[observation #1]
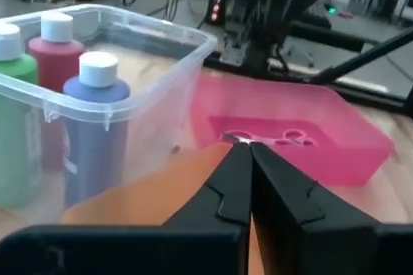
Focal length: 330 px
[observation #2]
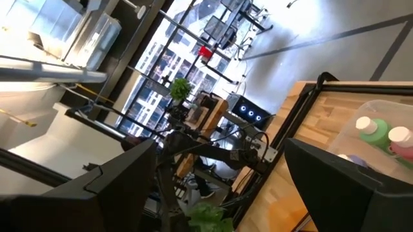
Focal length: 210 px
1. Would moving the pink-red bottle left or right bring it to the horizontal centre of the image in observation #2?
left
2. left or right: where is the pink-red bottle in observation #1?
left
